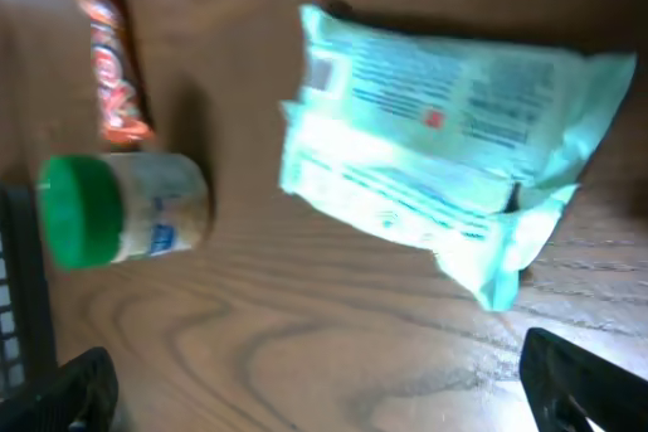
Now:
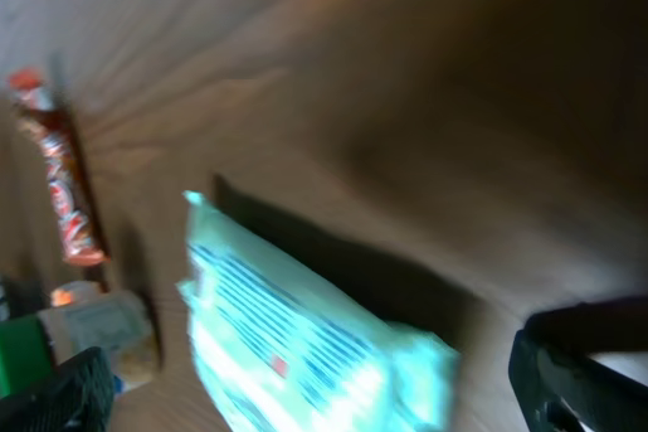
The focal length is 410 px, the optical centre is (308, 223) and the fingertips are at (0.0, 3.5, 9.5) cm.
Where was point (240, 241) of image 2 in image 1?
[380, 31]
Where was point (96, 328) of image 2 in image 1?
[158, 173]
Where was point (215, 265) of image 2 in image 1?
[352, 54]
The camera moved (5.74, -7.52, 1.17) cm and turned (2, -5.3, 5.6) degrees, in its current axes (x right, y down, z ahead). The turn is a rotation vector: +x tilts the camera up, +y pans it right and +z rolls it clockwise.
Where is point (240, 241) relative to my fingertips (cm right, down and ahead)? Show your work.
Same point in image 1: (380, 31)
Lens distortion: small
Corrected for the turn = (380, 31) rotated by (-2, 5.3, -5.6) degrees = (400, 37)
Parallax in y = 37 - 241 = -204 px
Pixels from centre = 37 - 223 = -186 px
Depth = (focal length * move down - pixels from centre * move ahead) / parallax = (410 * (-7.52) - (-186) * 1.17) / (-204) = (-3083.2 - (-217.62)) / (-204) = -2865.58 / (-204) = 14.0 cm
Right of the camera = (x - centre x) * depth / focal length = (240 - 308) * 14.0 / 410 = -2.3 cm
Down from the camera = (y - centre y) * depth / focal length = (241 - 223) * 14.0 / 410 = 0.6 cm
From the fingertips = (right, down, depth) - fingertips = (-2.3, 0.6, 14.0) - (0.0, 3.5, 9.5) = (-2.3, -2.9, 4.5) cm
Between the fingers? no
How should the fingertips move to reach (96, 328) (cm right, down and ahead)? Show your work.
Same point in image 1: (158, 173)
Lens distortion: small
Corrected for the turn = (158, 173) rotated by (-2, 5.3, -5.6) degrees = (197, 201)
Parallax in y = 201 - 328 = -127 px
Pixels from centre = 201 - 223 = -22 px
Depth = (focal length * move down - pixels from centre * move ahead) / parallax = (410 * (-7.52) - (-22) * 1.17) / (-127) = (-3083.2 - (-25.74)) / (-127) = -3057.46 / (-127) = 24.1 cm
Right of the camera = (x - centre x) * depth / focal length = (96 - 308) * 24.1 / 410 = -12.5 cm
Down from the camera = (y - centre y) * depth / focal length = (328 - 223) * 24.1 / 410 = 6.2 cm
From the fingertips = (right, down, depth) - fingertips = (-12.5, 6.2, 24.1) - (0.0, 3.5, 9.5) = (-12.5, 2.7, 14.6) cm
Between the fingers? no
